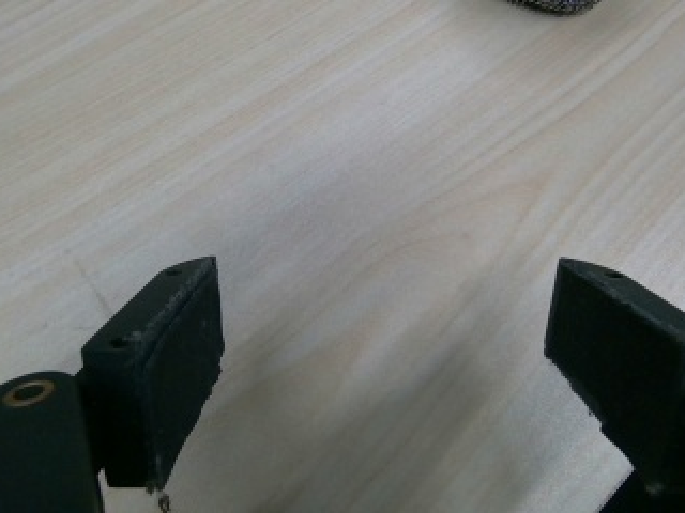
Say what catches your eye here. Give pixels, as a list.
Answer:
- ball (546, 7)

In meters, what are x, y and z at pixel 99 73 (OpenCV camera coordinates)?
(-0.077, -0.058, 0.147)

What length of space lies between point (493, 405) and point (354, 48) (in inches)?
4.64

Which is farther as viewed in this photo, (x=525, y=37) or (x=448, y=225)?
(x=525, y=37)

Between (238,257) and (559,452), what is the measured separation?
97mm

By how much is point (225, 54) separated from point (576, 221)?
0.398 feet

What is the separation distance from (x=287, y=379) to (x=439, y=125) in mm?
89

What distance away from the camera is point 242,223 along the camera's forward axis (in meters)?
0.132

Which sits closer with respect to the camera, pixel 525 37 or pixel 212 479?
pixel 212 479

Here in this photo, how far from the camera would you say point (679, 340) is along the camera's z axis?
6.5cm

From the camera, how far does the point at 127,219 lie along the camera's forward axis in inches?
5.19

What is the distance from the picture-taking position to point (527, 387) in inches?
4.70

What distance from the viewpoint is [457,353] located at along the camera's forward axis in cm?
12.2

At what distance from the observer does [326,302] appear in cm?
12.6

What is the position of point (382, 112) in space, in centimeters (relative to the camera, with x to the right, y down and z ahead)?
(1.2, -4.5, 14.6)

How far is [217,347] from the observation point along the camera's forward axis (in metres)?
0.093

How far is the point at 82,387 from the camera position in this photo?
66 mm
